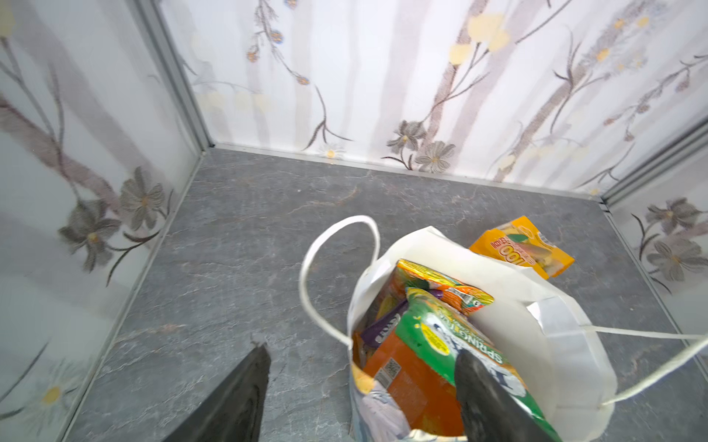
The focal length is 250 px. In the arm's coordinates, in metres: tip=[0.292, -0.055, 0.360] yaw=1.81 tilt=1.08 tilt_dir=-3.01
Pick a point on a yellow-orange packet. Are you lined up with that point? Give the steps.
Yellow-orange packet: at (441, 284)
Spot straight below the gripper: (316, 390)
Error right in the image ≈ 0.134 m
Error up in the image ≈ 0.097 m
Image right, in the arm's axes = (cos(yaw), sin(yaw)) = (cos(1.81), sin(1.81)) = (-0.237, 0.972)
Image up, in the arm's axes = (-sin(yaw), cos(yaw)) = (-0.972, -0.237)
Move = error right * image right + error up * image up = 0.134 * (-0.237, 0.972) + 0.097 * (-0.972, -0.237) = (-0.126, 0.107) m
Target = tip + move = (0.292, -0.055) + (-0.126, 0.107) = (0.166, 0.052) m
Length of the move = sqrt((-0.126)^2 + 0.107^2) = 0.165 m
Lined up (within 0.02 m)? 0.165 >= 0.02, so no
